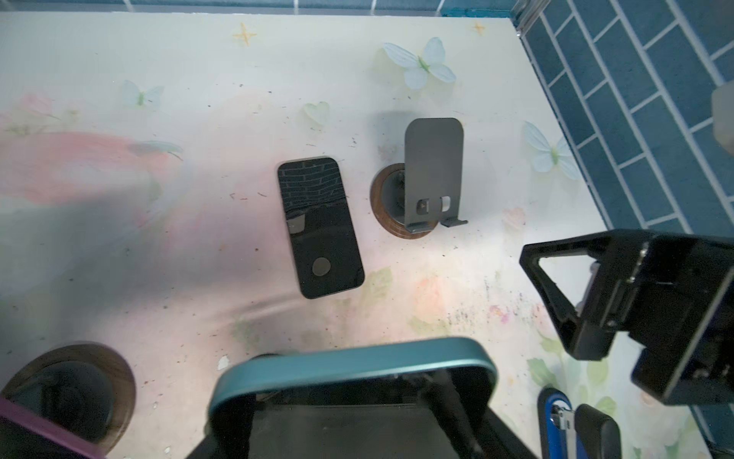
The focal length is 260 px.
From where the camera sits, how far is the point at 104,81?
286 mm

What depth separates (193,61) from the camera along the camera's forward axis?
0.314 meters

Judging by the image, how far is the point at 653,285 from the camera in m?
0.109

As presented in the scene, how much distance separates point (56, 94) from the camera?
0.895 feet

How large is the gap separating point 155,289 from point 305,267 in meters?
0.141

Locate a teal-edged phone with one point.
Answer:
(349, 362)

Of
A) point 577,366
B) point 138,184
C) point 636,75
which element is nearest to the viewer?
point 138,184

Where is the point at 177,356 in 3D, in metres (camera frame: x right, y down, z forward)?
(-0.166, 0.090, 0.237)

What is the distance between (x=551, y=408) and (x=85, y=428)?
1.477 ft

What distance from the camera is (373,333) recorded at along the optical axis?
0.278 m

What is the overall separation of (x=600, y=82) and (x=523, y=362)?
421 millimetres

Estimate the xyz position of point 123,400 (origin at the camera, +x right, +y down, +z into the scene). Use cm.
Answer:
(-19.9, 11.8, 21.8)

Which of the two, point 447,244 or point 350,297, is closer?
point 350,297

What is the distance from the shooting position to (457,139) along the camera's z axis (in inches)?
10.21

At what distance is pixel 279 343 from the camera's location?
257 mm

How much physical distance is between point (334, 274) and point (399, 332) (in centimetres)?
9.4

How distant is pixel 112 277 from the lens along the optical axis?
24.2cm

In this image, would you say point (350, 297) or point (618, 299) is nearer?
point (618, 299)
